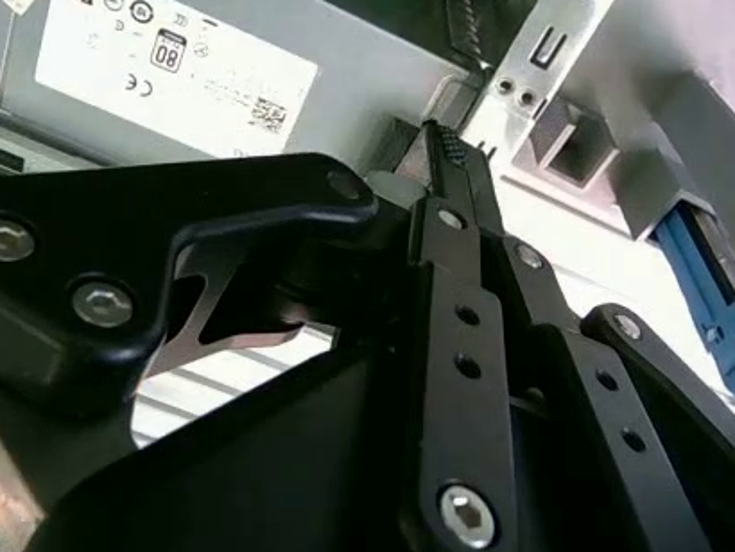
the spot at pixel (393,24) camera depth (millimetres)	206
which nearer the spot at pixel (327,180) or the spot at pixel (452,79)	spot at pixel (327,180)
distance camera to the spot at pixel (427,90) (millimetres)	207
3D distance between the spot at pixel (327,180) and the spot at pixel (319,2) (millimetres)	101
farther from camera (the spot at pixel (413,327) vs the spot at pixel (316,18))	spot at pixel (316,18)
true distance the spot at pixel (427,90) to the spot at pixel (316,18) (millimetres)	38
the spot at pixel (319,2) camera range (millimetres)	195
